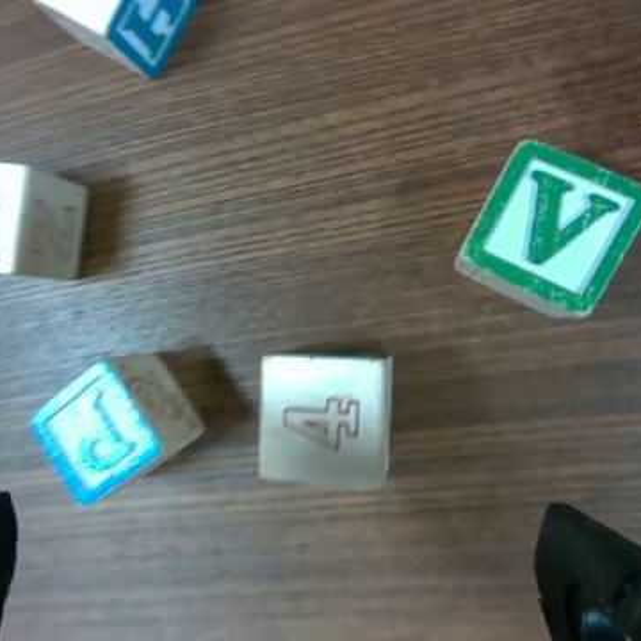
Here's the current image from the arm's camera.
Alignment to the pale letter cube at (9,210), two components please: lateral and vertical. Left by 7.4 cm, up by 3.2 cm.
Alignment to the green-print cube at (559,221), two components please: lateral and vertical. Right by 6.1 cm, up by 3.9 cm.
How far is it, along the gripper's heading, from the fingertips to the green-print cube at (559,221)? About 4.9 cm.
gripper pushed 14 cm where it points... still short of the pale letter cube at (9,210)? True or false? False.
